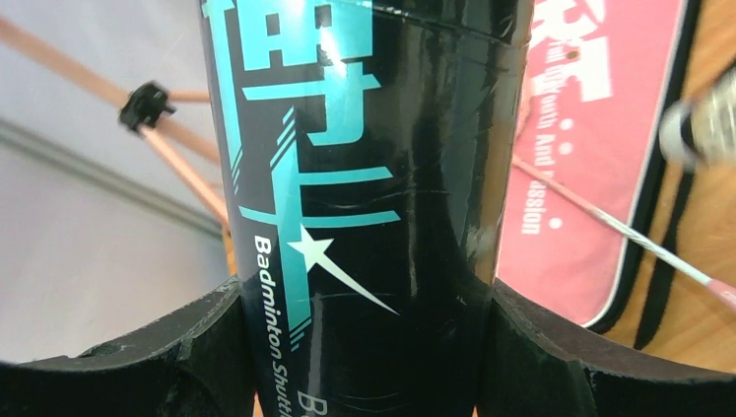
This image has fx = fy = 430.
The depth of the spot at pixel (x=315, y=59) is 6.4 centimeters.
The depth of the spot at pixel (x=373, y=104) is 6.6 centimeters.
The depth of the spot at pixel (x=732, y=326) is 27.9 centimeters.
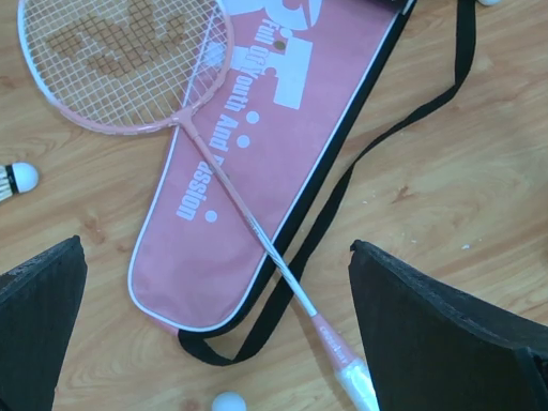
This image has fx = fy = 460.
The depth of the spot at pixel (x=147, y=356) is 36.8 centimeters.
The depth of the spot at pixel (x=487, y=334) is 8.3 centimeters.
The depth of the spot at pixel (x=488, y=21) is 51.7 centimeters.
